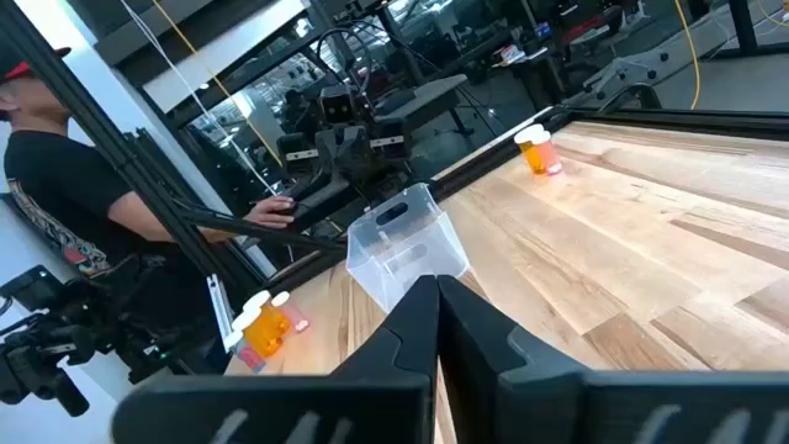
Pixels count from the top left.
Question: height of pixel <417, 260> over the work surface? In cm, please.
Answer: ~4.6 centimeters

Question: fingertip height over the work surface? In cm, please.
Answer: ~19.3 centimeters

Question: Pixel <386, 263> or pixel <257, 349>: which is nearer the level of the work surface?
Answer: Pixel <257, 349>

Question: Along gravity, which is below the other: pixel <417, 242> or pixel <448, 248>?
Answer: Pixel <448, 248>

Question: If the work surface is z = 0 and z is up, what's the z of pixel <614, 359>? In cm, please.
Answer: ~0.0 centimeters

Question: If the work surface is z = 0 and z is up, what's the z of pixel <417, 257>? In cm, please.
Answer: ~5.0 centimeters

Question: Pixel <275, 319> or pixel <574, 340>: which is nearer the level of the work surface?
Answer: Pixel <574, 340>

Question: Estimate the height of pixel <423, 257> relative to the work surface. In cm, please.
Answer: ~4.5 centimeters

